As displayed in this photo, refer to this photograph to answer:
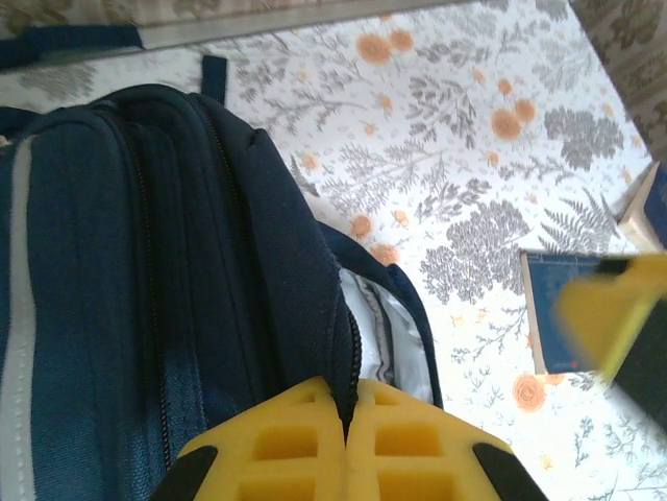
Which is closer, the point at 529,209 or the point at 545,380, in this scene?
the point at 545,380

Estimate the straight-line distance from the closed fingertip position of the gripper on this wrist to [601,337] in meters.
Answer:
0.10

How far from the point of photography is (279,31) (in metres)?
0.43

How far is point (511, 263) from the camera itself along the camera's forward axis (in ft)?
1.45

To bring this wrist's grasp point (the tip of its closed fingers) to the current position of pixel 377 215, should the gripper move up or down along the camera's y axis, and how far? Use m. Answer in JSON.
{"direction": "up", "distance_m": 0.070}

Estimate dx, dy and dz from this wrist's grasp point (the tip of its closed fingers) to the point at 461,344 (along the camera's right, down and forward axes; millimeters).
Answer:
(121, 58, 307)

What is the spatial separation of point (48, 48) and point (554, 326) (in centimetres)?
55.6

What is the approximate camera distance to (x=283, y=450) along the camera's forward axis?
0.07 metres

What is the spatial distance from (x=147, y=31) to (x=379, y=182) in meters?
0.27

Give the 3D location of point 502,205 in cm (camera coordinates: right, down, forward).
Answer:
(18.7, -5.2, 45.6)

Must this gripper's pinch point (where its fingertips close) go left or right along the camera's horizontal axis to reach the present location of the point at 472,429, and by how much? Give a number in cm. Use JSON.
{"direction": "right", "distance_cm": 2.1}

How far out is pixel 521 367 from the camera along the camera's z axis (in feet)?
1.36

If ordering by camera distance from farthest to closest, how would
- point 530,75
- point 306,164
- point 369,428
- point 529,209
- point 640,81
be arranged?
point 640,81
point 530,75
point 529,209
point 306,164
point 369,428

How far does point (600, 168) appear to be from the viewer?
1.694ft

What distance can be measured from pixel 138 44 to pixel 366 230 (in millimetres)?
281

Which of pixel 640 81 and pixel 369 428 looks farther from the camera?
pixel 640 81

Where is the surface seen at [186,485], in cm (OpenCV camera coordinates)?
(-2.0, 3.2, 5.4)

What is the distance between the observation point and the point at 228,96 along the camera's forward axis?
392 millimetres

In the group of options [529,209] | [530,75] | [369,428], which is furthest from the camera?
[530,75]

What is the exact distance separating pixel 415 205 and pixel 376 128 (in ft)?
0.30

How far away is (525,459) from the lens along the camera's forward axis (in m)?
0.39

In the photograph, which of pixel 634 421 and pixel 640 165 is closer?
pixel 634 421

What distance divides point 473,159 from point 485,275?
13.3 cm

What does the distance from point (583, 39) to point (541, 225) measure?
310 millimetres

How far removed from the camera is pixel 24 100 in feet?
1.11

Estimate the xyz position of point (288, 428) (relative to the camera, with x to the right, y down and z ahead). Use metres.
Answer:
(-0.009, 0.031, 0.071)

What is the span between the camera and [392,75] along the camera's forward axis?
0.46m
